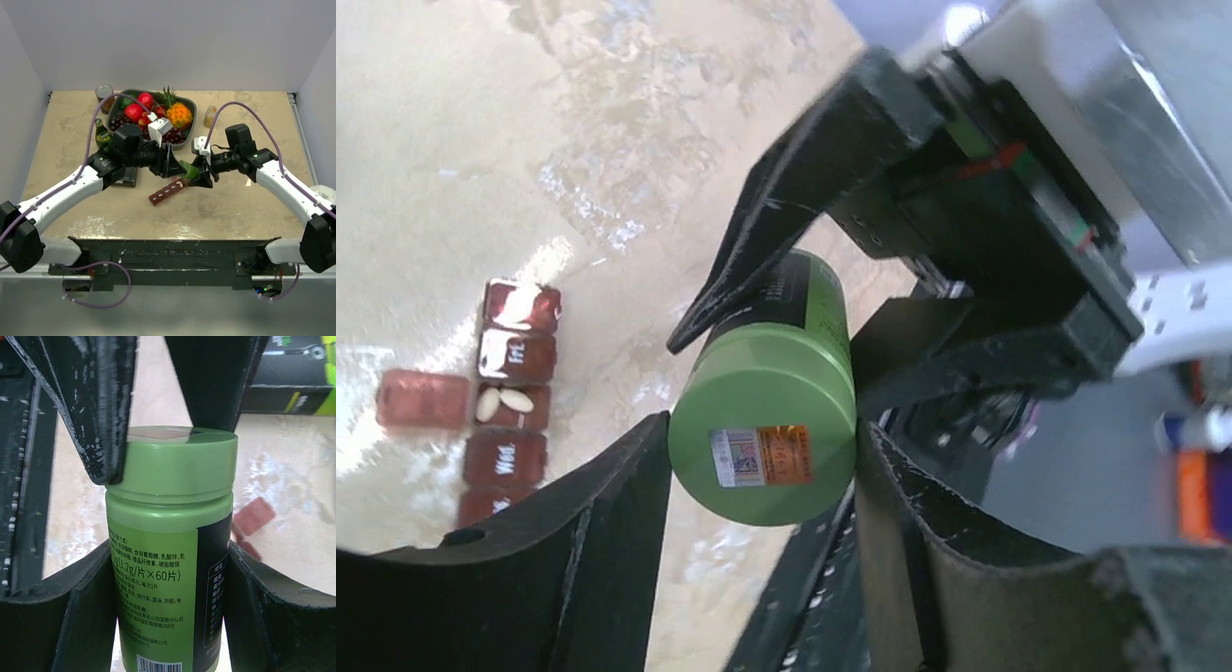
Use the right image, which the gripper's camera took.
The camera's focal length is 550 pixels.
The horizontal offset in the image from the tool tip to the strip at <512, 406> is 150 mm to the left.
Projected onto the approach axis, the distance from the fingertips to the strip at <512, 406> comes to 96 mm.
